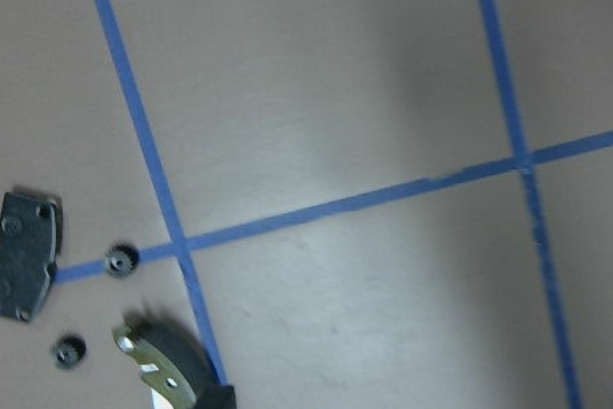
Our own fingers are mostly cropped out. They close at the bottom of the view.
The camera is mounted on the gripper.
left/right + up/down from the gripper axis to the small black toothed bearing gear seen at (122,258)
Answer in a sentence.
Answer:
Go 18.5 centimeters left and 3.0 centimeters down.
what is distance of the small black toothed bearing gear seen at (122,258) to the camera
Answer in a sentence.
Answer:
That's 42.1 centimeters.
